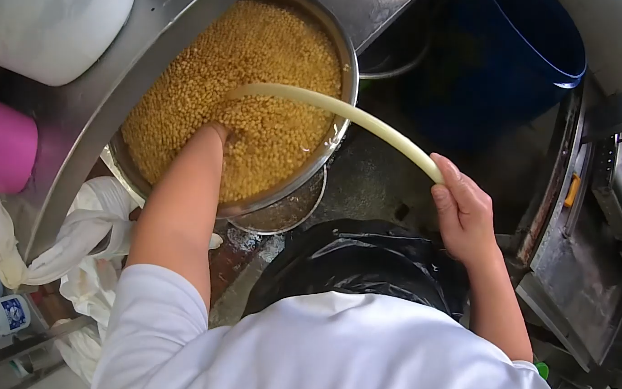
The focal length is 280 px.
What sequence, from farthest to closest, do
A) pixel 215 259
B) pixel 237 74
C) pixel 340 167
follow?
pixel 340 167 → pixel 215 259 → pixel 237 74

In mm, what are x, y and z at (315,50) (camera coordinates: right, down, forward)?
(9, -271, 478)

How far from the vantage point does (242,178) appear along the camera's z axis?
0.462m

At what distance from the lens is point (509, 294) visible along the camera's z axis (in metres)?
0.300

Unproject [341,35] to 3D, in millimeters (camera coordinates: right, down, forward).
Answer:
(58, -296, 456)

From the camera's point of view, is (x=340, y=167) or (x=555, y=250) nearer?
(x=555, y=250)

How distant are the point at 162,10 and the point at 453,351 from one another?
0.384 metres

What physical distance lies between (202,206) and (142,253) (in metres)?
0.109

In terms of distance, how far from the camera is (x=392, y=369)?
0.185 m

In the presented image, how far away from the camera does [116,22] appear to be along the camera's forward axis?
15.0 cm

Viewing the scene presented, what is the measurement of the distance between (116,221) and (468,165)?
1328mm

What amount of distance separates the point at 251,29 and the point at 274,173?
0.293 m

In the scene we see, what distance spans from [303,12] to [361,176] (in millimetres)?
1035

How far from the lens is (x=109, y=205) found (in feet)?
3.441

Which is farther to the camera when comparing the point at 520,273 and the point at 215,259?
the point at 215,259

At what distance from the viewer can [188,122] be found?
446 mm

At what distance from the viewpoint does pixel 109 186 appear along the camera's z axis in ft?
3.719

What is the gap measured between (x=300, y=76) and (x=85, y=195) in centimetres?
115.9

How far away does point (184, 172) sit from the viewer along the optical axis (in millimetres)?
331

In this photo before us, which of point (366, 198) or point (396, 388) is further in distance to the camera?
point (366, 198)

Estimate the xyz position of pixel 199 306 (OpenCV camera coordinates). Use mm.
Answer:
(-106, 107, 236)

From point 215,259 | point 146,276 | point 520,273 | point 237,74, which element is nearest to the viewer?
point 146,276

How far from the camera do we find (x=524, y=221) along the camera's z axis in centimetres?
66.0
